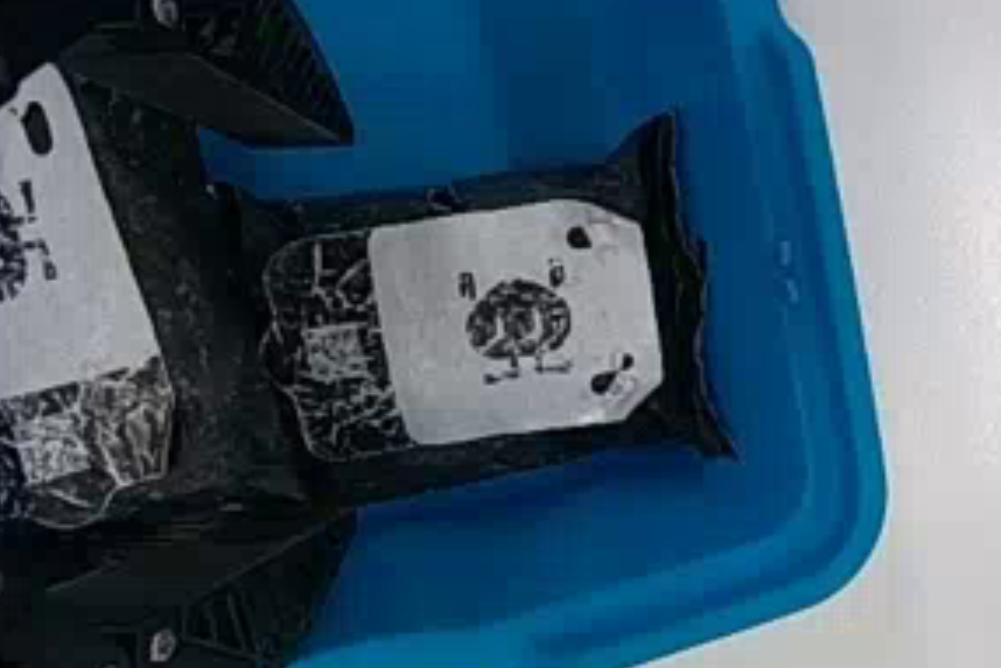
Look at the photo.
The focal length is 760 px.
In reality, the white label seen at (516, 285) is 6.6 centimeters wide.
The distance of the white label seen at (516, 285) from the black packet seen at (313, 246) is about 4.9 centimeters.
The black packet seen at (313, 246) is at a depth of 18.0 centimeters.
